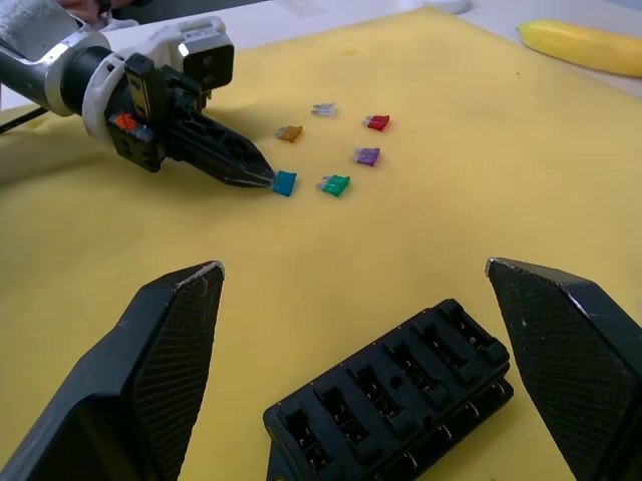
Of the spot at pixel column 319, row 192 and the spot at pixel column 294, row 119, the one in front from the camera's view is the spot at pixel column 319, row 192.
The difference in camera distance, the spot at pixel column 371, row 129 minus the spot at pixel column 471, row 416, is seventeen centimetres.
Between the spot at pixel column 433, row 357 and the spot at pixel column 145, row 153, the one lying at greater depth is the spot at pixel column 145, row 153.
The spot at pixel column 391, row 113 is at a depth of thirty-four centimetres.
